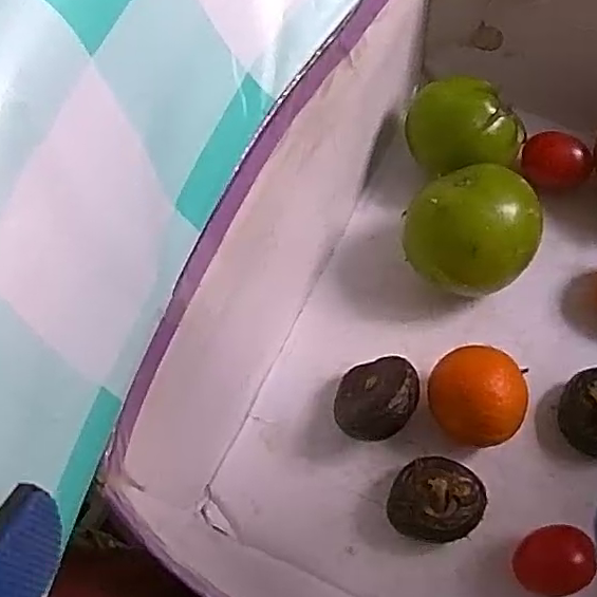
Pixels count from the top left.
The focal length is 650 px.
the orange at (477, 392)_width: 4.4 cm
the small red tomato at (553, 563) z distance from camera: 24.5 cm
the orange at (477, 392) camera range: 26.5 cm
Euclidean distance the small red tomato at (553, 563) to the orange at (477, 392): 8.0 cm
